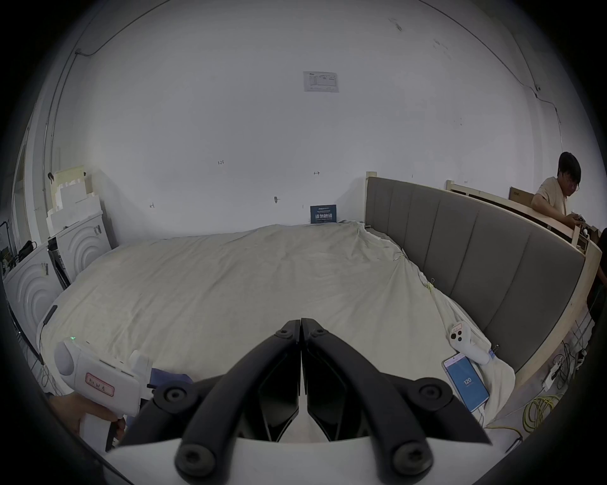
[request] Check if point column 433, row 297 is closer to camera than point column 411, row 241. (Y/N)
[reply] Y
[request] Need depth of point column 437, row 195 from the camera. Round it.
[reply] About 47 cm
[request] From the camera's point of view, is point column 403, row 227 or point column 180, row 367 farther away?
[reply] Point column 403, row 227
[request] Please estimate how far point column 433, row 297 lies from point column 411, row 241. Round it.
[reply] About 26 cm
